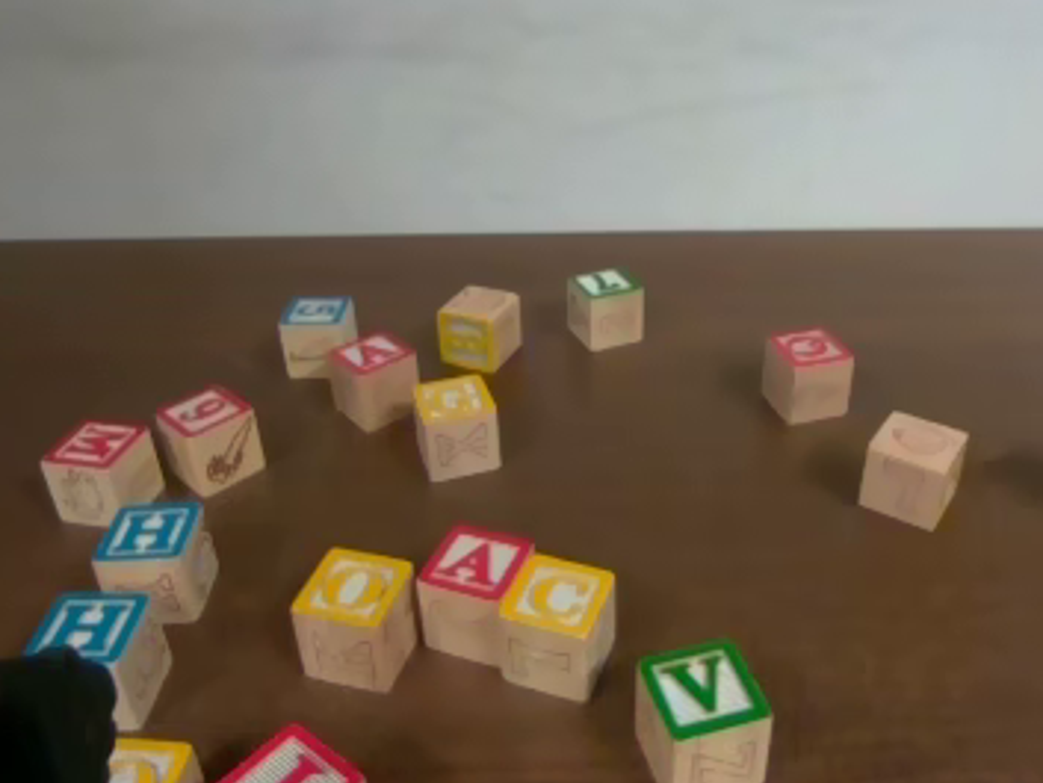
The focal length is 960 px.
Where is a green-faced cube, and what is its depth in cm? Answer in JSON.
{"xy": [704, 713], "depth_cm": 26.3}
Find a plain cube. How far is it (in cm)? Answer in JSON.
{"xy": [914, 456], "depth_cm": 36.3}
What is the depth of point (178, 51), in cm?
57.4
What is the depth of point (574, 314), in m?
0.502
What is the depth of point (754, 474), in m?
0.405
